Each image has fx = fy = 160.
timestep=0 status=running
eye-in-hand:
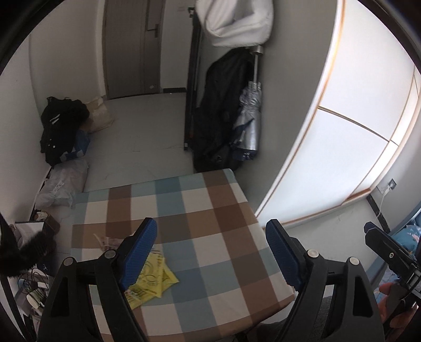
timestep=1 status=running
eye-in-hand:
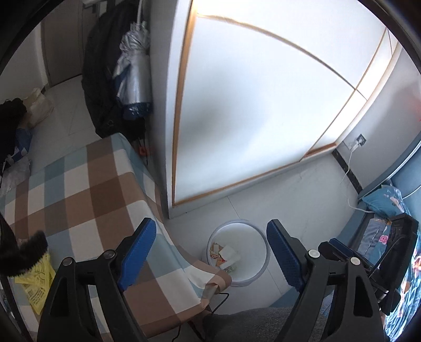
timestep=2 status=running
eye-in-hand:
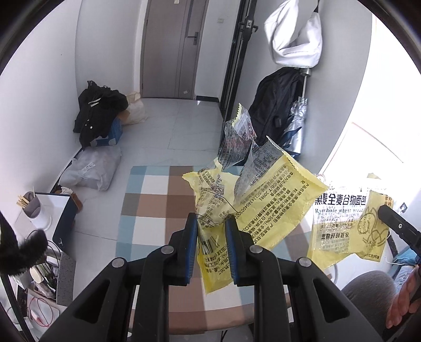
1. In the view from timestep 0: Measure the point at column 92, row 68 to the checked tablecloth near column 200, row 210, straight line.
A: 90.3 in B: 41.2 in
A
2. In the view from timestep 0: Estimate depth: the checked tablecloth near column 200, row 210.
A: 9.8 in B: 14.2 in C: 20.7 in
B
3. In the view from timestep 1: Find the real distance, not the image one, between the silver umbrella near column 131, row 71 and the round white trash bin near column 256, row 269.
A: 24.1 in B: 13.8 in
A
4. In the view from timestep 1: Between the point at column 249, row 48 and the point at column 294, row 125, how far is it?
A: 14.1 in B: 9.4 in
A
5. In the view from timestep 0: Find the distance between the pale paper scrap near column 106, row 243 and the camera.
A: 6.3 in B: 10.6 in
B
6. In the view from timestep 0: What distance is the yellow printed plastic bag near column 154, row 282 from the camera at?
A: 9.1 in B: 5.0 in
A
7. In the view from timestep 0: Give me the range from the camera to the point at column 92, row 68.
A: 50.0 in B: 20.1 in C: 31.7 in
A
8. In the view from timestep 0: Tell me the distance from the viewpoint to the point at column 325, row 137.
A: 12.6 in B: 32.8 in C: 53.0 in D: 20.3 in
A
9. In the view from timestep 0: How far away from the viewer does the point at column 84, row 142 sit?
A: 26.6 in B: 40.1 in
B
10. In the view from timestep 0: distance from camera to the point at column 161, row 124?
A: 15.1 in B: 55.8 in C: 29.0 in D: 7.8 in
B
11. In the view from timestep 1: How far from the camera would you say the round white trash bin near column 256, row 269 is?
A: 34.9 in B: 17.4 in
B
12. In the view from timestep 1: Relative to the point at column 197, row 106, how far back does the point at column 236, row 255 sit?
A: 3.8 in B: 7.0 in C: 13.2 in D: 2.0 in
C
